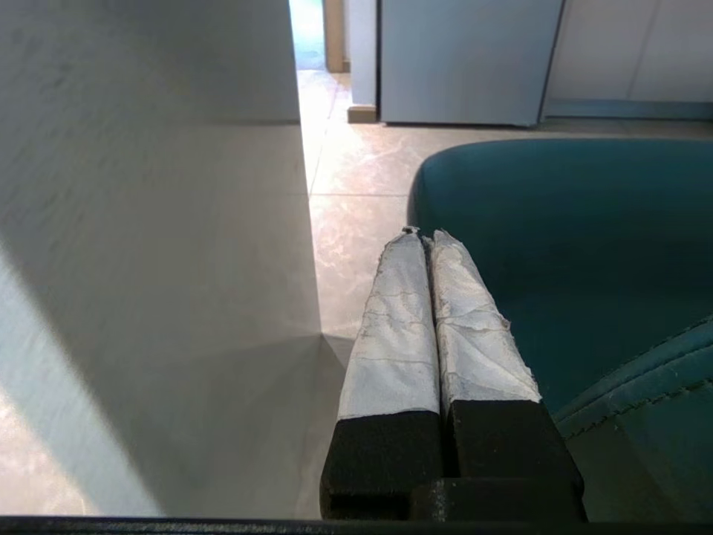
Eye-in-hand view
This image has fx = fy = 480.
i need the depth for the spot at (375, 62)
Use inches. 72.5 in
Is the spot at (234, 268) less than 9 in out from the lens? No
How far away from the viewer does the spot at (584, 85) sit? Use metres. 1.976 m
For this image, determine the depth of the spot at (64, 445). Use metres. 0.272 m
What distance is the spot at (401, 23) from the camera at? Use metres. 1.740 m
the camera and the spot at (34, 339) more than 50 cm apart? No
